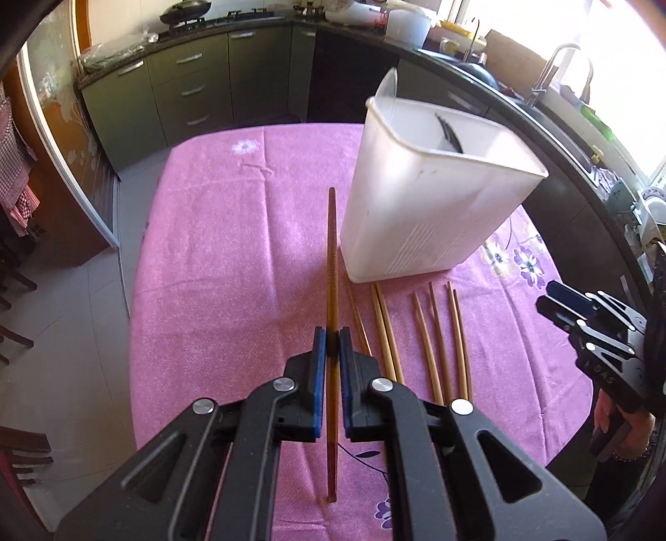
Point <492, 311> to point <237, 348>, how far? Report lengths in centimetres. approximately 27.3 cm
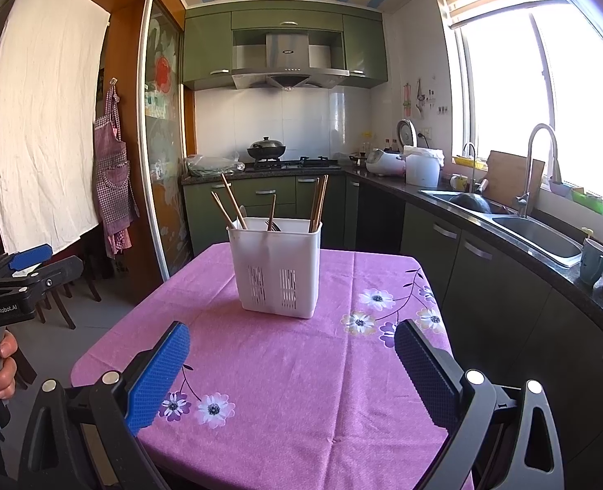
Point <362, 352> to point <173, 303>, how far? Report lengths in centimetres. approximately 37.1 cm
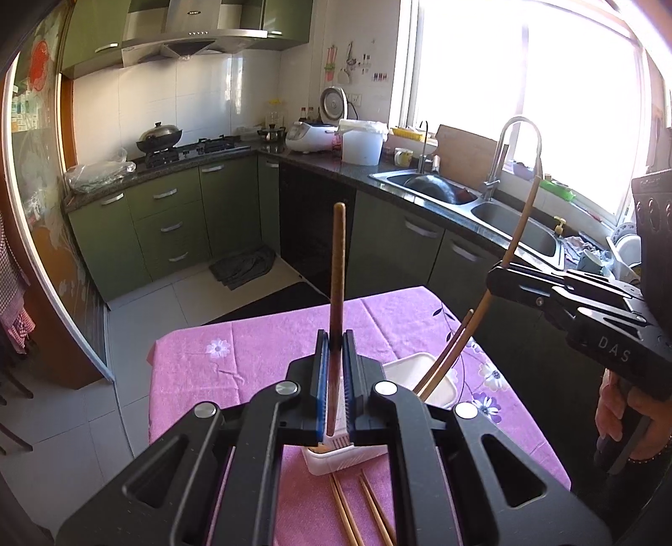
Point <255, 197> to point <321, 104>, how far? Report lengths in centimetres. approximately 76.9 cm
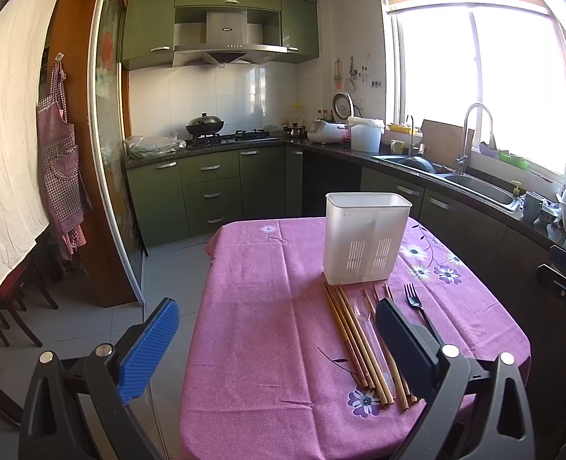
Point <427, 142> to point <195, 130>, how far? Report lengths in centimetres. approximately 170.7 cm
